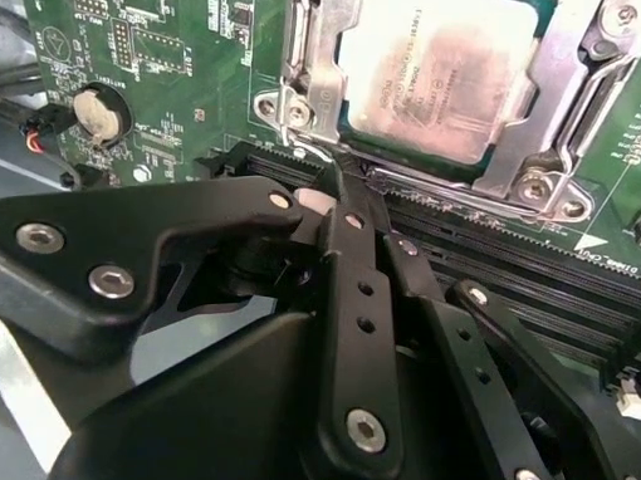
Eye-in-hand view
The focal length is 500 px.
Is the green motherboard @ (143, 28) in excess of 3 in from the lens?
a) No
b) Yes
b
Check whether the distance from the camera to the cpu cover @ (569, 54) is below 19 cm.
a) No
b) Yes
b
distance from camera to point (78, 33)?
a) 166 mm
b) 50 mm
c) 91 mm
a
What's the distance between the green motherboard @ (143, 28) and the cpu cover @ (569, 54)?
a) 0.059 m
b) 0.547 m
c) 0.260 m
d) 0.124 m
d
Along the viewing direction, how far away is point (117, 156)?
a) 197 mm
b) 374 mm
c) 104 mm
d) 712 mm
a
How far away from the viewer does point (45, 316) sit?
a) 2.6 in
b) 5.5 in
a
